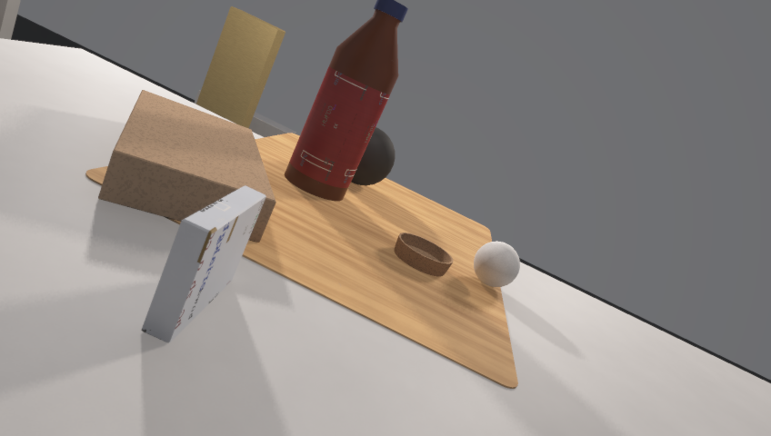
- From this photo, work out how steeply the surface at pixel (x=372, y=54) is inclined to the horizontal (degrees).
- about 63 degrees
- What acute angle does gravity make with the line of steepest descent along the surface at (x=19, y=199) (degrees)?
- about 90 degrees
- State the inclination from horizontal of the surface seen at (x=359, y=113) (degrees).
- about 90 degrees
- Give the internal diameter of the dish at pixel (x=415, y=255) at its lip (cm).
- about 5.0 cm
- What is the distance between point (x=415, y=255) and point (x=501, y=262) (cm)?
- about 8.4 cm
